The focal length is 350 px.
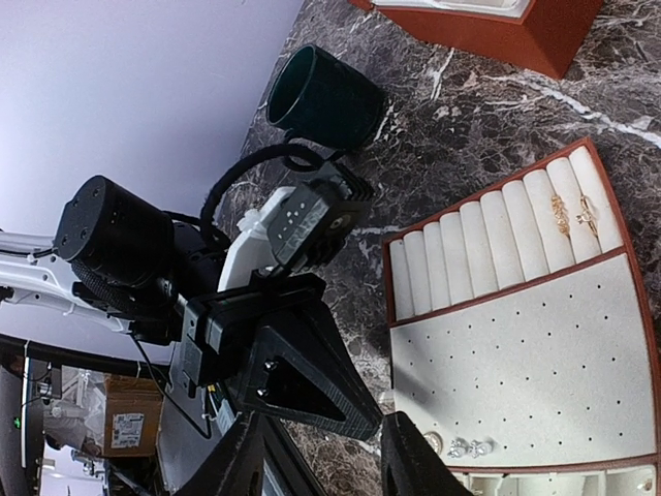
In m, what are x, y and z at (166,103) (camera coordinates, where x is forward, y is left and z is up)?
(0.622, 0.307, 0.289)

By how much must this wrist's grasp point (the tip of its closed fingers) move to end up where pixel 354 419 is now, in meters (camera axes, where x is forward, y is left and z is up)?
(0.069, -0.017, -0.033)

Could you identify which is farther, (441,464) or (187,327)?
(187,327)

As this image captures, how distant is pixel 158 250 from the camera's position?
0.206m

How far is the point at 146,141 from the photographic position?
0.626 m

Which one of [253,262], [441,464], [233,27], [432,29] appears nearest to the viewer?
[441,464]

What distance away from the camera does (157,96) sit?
60.9cm

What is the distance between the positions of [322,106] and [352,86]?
36 mm

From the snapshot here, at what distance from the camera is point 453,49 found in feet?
0.839

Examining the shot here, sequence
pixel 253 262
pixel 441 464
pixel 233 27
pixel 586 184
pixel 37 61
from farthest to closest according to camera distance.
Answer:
pixel 233 27 → pixel 37 61 → pixel 253 262 → pixel 586 184 → pixel 441 464

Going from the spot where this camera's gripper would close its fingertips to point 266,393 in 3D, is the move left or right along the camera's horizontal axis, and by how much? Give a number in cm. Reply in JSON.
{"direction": "left", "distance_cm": 3.0}

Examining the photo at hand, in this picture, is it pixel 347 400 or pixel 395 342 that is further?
pixel 395 342

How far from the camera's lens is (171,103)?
0.627 m

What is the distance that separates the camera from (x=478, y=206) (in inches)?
7.53

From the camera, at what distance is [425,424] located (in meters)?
0.181

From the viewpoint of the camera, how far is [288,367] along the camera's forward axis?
0.615 ft

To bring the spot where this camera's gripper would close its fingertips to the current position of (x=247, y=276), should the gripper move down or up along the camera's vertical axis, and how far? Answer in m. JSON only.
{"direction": "up", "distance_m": 0.037}

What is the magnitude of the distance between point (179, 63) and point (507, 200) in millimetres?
676

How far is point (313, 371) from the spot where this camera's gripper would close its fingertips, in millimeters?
75

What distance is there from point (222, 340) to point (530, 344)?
0.487 feet

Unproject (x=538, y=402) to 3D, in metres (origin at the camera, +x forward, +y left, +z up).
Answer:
(0.132, -0.101, -0.071)

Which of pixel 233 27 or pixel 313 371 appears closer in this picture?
pixel 313 371

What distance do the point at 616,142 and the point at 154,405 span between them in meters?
0.974

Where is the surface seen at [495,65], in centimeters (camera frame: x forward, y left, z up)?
(21.7, -13.0, 13.6)

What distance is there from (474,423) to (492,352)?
3.8cm

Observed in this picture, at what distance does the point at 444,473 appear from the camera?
0.061 metres

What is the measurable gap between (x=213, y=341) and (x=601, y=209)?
7.80 inches
